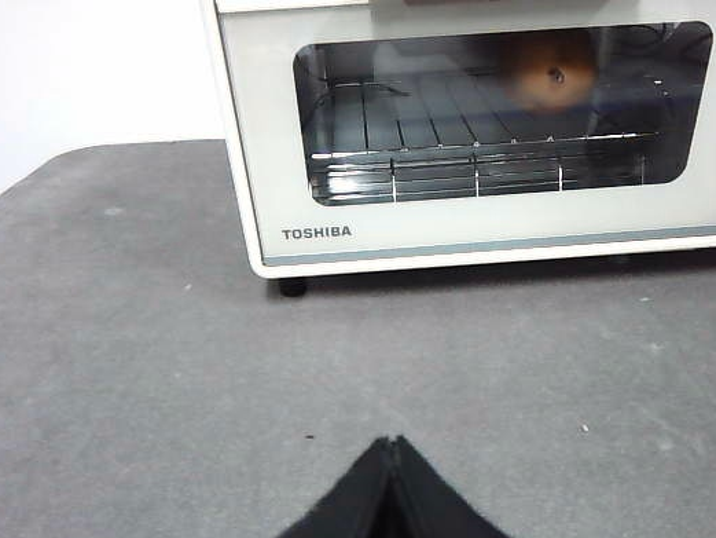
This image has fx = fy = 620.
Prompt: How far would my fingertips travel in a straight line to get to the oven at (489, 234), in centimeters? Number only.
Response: 28.4

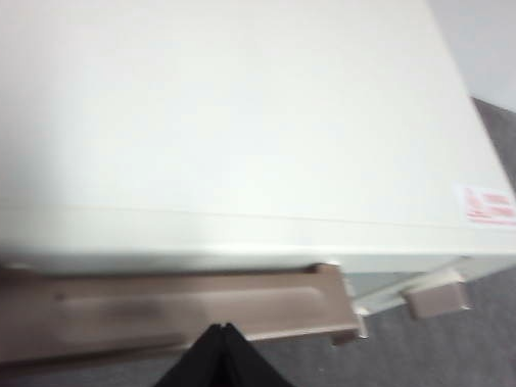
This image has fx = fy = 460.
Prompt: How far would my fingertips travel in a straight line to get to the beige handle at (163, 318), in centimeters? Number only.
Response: 2.6

